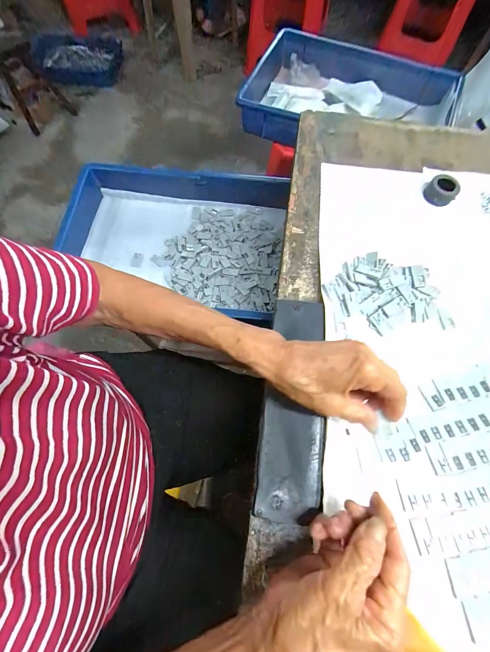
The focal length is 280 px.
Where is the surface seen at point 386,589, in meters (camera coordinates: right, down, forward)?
(0.091, 0.170, 0.181)

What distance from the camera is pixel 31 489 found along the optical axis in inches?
7.32

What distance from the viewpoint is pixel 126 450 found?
0.286 m

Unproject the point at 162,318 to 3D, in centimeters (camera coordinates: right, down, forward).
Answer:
(-7.5, -0.7, 25.6)

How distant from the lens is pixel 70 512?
0.709 feet

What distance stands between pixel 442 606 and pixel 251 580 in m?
0.159

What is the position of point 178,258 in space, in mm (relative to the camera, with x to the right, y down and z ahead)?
(-129, -130, 541)

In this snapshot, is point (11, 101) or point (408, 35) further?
point (11, 101)

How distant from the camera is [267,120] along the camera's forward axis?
0.613 metres

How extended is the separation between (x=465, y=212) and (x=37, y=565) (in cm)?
57.2

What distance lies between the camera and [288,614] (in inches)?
6.92

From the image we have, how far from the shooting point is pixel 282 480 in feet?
0.839

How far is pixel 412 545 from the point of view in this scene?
249 millimetres

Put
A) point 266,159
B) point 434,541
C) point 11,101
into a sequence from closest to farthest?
1. point 434,541
2. point 266,159
3. point 11,101

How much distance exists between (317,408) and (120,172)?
22.58 inches

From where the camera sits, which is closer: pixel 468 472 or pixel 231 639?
pixel 231 639

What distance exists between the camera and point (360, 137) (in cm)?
42.9

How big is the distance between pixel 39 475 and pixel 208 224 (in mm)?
497

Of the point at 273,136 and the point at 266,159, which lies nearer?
the point at 273,136

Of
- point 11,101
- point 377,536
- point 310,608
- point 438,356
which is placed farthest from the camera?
point 11,101

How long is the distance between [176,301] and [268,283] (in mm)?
283

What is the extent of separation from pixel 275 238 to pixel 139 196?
0.301 m

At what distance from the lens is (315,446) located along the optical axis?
265mm
